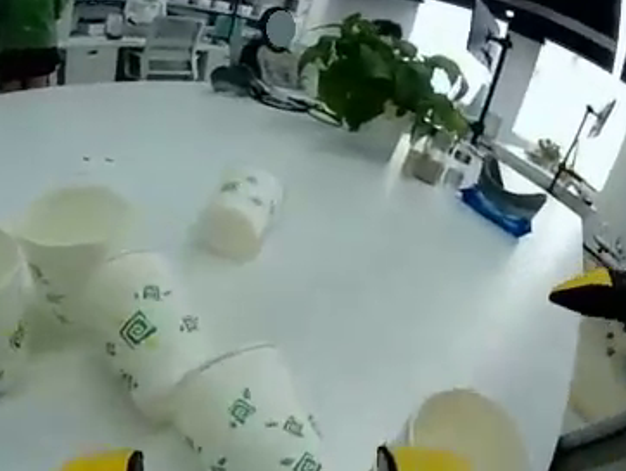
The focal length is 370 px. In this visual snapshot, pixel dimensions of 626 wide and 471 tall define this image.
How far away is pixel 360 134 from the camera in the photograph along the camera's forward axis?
2.612 ft

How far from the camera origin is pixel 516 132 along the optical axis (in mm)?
4681

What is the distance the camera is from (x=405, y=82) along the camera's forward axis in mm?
684

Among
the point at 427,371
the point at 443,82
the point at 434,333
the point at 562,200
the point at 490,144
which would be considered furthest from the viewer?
the point at 490,144

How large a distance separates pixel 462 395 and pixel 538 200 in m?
0.69

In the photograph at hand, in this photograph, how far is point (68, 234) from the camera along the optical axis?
0.17 metres

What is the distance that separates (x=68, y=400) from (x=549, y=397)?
1.414 ft

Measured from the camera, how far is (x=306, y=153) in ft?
2.23

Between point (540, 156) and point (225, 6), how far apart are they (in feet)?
15.64

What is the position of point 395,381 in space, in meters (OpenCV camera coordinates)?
(0.067, 0.111, 0.264)

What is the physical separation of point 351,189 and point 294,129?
31.1cm

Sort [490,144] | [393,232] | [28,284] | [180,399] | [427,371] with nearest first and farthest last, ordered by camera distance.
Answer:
[180,399], [28,284], [427,371], [393,232], [490,144]

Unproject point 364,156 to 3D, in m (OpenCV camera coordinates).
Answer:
(0.114, -0.174, 0.791)

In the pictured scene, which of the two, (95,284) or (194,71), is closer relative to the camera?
(95,284)

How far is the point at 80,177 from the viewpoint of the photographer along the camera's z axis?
378 mm

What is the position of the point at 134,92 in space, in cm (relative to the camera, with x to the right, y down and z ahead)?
(-43.6, -37.8, 80.1)

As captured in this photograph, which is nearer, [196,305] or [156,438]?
[156,438]

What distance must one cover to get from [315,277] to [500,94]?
5707mm

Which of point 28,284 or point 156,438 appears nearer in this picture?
point 156,438

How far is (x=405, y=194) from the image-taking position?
0.65 metres

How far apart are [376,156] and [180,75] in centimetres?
247.1

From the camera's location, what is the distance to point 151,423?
17.3 centimetres

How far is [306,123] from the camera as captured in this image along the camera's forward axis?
2.958ft
